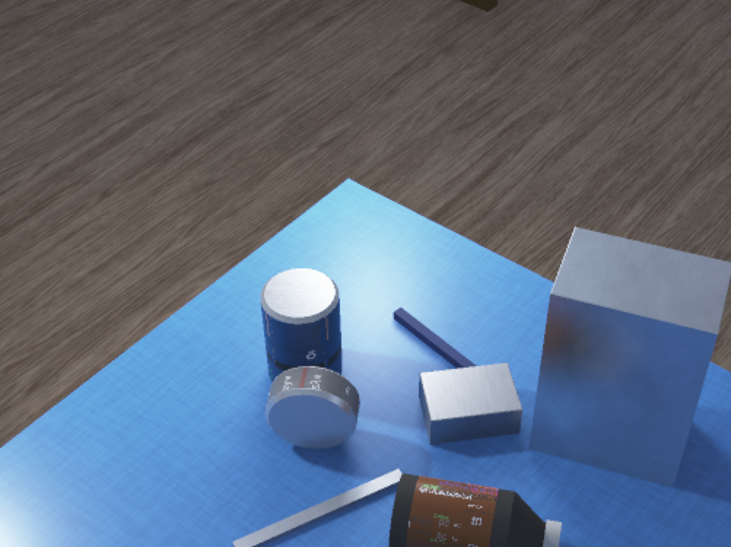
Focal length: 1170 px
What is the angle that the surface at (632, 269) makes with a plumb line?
90 deg
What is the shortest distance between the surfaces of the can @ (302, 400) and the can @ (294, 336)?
2.8 centimetres
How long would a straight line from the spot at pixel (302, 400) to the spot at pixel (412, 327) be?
19.5 centimetres
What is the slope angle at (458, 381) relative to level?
0 deg
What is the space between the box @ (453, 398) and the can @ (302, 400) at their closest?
6.2 centimetres
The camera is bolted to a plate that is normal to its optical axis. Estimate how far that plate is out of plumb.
43 deg
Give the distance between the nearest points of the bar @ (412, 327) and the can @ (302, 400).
12.6 centimetres
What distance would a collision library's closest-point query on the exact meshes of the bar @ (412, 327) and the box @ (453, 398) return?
1.3 centimetres
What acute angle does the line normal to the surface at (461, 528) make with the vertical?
42 deg
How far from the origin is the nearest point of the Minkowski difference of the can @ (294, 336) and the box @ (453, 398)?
8.1 centimetres
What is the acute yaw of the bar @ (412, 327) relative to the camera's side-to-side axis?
49 deg
